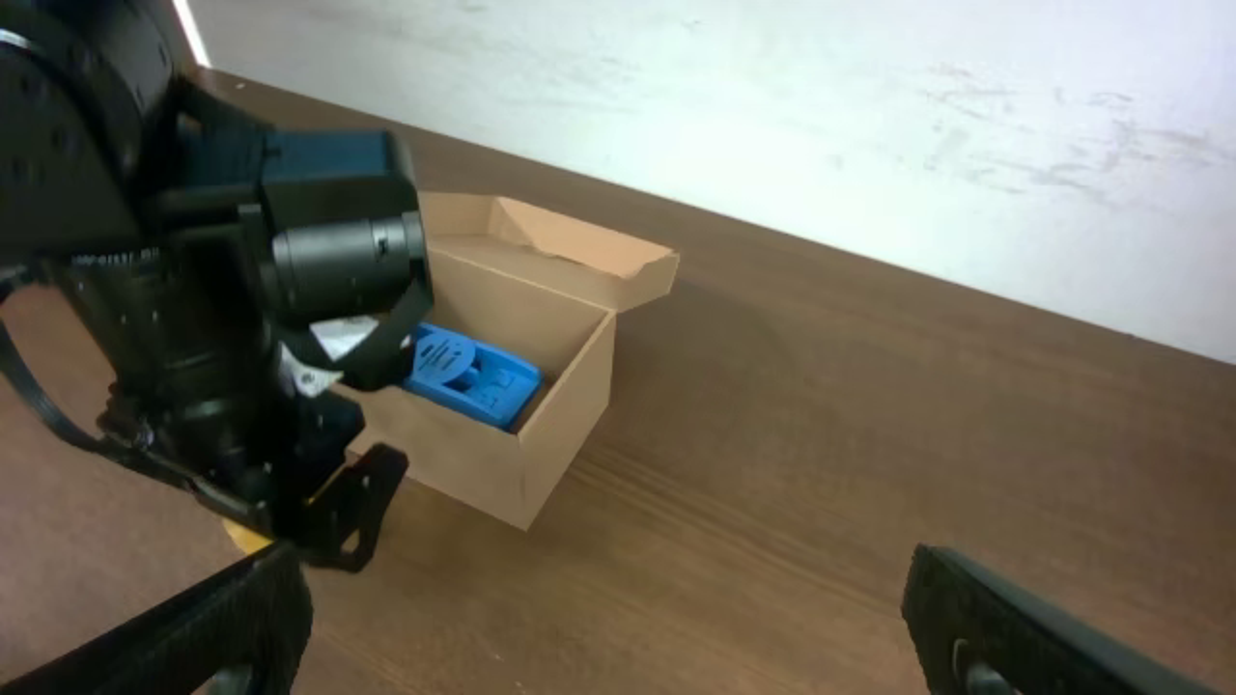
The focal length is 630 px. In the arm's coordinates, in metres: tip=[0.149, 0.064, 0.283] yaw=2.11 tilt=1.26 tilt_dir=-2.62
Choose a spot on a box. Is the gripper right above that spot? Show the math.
Box: pixel (537, 273)
Spot straight below the gripper: below the image
Gap right in the image ≈ -0.051 m
Gap up in the image ≈ 0.366 m
Image right, in the arm's axes = (cos(yaw), sin(yaw)) = (cos(2.11), sin(2.11)) = (-0.513, 0.858)
Image up, in the arm's axes = (-sin(yaw), cos(yaw)) = (-0.858, -0.513)
Move = gap right · image right + gap up · image up = -0.051 · (-0.513, 0.858) + 0.366 · (-0.858, -0.513) = (-0.288, -0.232) m
New position = tip + move = (0.149, 0.064) + (-0.288, -0.232) = (-0.139, -0.168) m
Length of the move = √((-0.288)² + (-0.232)²) = 0.370 m
Lined up (within 0.02 m)? 0.370 ≥ 0.02, so no
